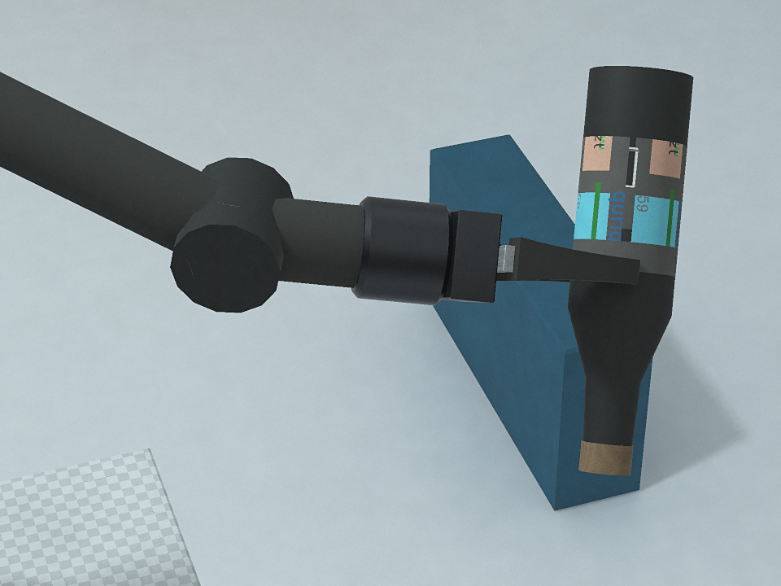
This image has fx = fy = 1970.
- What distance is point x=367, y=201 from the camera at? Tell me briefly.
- Roughly 1.10 m.
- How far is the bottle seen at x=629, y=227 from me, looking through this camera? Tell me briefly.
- Depth: 1.11 m.
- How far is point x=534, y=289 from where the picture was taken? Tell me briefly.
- Estimated at 2.42 m.
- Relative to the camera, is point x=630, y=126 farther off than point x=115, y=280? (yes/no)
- no
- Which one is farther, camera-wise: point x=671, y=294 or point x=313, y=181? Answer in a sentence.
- Point x=313, y=181 is more distant.
